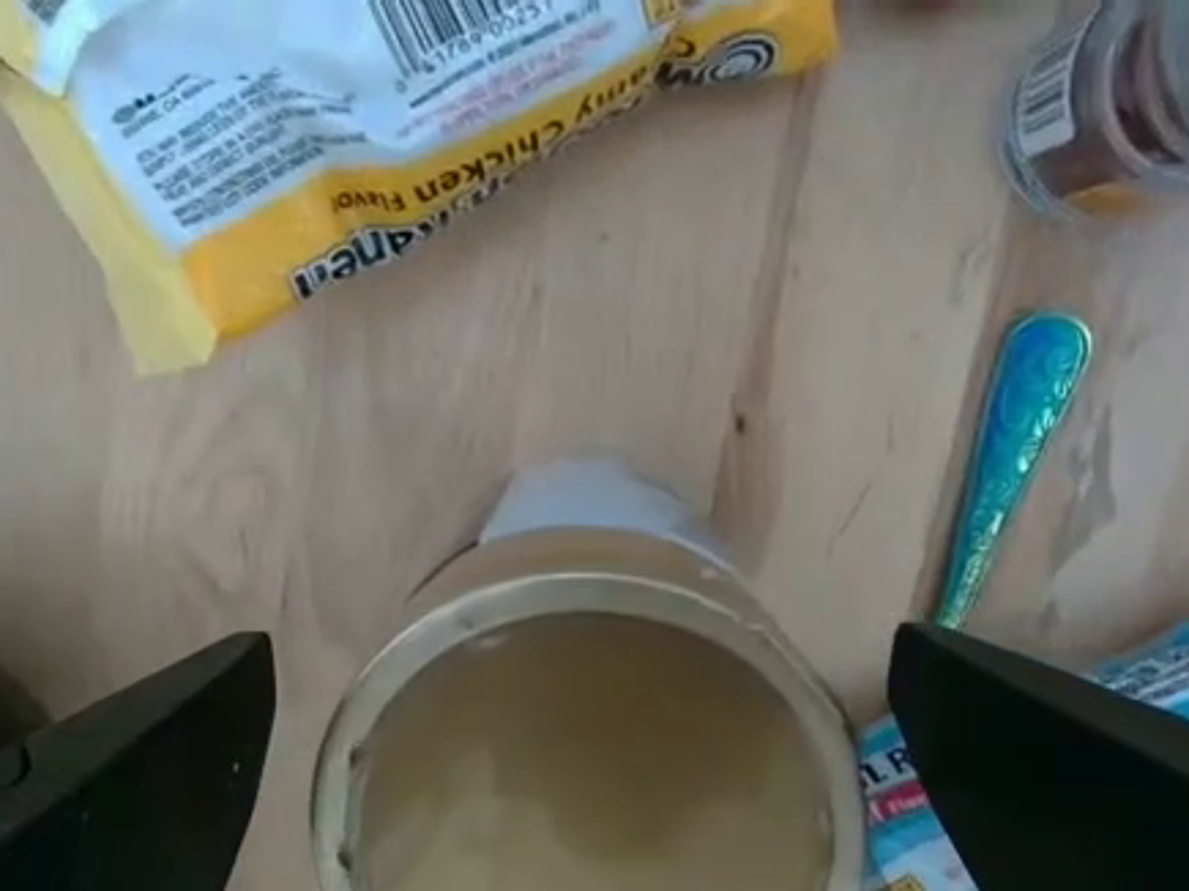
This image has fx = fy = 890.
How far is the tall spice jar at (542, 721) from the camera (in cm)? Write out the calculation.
Physical size ≈ 5.1 cm
Endpoints: (332, 721), (845, 721)
Apparent size = 845 − 332 = 513 px
Depth = focal length × physical size ÷ apparent size = 890 × 5.1 ÷ 513 = 8.8 cm
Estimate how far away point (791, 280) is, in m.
0.184
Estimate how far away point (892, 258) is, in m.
0.181
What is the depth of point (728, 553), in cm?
19.4
